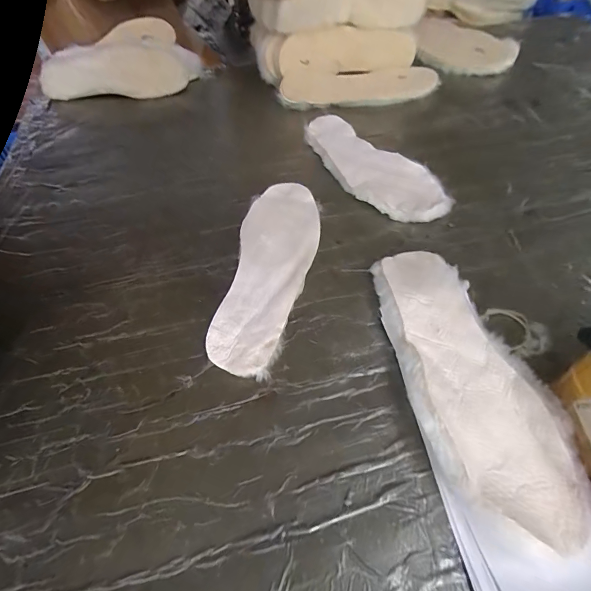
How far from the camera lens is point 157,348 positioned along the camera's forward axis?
1.160 feet

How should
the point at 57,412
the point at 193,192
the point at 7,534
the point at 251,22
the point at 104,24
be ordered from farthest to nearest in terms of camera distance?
the point at 104,24
the point at 251,22
the point at 193,192
the point at 57,412
the point at 7,534

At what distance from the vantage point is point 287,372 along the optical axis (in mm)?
338

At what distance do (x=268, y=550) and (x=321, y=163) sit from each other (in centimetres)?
48.0

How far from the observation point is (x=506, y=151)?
1.809 ft

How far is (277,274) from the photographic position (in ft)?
1.30

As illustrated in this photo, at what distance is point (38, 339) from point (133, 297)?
0.10m

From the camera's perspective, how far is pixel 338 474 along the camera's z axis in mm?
282

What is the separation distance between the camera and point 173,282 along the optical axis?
414 millimetres

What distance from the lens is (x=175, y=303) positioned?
0.39 meters

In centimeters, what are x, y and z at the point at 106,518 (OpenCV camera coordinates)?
(-13.9, 16.4, 26.5)

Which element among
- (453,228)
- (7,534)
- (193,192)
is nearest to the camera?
(7,534)

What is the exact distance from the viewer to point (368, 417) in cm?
30.8

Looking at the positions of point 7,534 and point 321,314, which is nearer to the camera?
point 7,534

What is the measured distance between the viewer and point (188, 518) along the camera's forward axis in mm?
266

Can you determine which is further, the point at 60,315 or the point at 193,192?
the point at 193,192

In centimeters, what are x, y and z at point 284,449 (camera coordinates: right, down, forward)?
(-0.9, 12.6, 29.4)

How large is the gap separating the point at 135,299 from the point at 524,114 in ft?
2.19

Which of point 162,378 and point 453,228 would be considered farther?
point 453,228

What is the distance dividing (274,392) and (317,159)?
0.38 meters

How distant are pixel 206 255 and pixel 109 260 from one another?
4.60 inches

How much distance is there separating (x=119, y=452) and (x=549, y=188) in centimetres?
59.3

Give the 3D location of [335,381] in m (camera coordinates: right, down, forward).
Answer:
(0.036, 0.079, 0.330)
